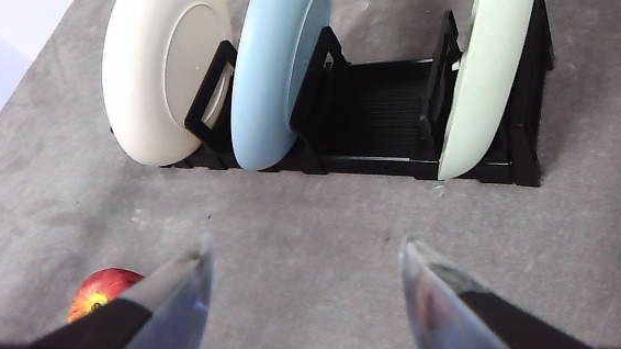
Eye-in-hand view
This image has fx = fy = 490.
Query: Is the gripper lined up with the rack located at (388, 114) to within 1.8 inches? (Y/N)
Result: N.
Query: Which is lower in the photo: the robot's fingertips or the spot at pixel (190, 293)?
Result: In the photo, the spot at pixel (190, 293) appears lower than the robot's fingertips.
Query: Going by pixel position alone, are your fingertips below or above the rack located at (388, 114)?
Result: In the shot, the fingertips are below the rack located at (388, 114).
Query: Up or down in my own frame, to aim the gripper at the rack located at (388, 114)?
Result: Move down.
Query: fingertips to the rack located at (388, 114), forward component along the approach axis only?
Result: Something like 318 millimeters.
